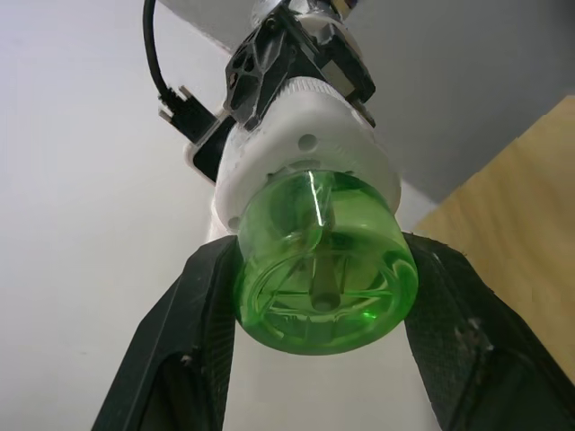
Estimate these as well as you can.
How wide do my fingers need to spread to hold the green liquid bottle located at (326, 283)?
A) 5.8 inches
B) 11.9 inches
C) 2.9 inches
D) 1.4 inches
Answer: D
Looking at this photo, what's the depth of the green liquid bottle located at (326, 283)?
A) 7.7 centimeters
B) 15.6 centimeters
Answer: A
